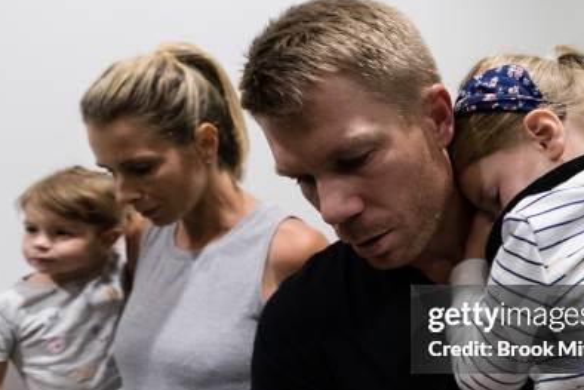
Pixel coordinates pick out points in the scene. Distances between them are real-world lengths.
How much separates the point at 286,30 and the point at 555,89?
0.34 metres

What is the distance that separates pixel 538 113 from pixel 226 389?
25.9 inches

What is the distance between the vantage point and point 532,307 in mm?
732

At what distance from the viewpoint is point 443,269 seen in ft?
2.97

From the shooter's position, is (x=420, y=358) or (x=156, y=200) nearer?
(x=420, y=358)

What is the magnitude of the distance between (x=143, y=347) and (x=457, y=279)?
1.99ft

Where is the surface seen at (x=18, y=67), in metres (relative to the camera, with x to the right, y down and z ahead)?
(-0.49, -0.23, 1.33)

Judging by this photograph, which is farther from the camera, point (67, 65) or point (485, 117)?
point (67, 65)

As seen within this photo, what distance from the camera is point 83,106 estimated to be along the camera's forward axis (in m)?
1.25

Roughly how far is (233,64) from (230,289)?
699 millimetres

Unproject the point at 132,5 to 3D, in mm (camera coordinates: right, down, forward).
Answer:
(-322, -384, 1507)

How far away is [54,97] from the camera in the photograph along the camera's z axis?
1.39 meters

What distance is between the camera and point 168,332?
47.1 inches

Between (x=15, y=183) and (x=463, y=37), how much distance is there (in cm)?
157

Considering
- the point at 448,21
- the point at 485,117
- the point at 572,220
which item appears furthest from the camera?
the point at 448,21

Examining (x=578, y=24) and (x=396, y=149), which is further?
(x=578, y=24)

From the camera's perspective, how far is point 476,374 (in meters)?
0.77

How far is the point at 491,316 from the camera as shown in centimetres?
75

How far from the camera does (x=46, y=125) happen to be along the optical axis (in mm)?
1381

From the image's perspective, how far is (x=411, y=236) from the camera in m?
0.84

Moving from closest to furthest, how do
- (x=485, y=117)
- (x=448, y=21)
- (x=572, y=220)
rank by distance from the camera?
(x=572, y=220), (x=485, y=117), (x=448, y=21)

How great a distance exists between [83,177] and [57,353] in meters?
0.32

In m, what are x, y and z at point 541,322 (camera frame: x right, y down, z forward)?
(0.26, 0.13, 0.74)
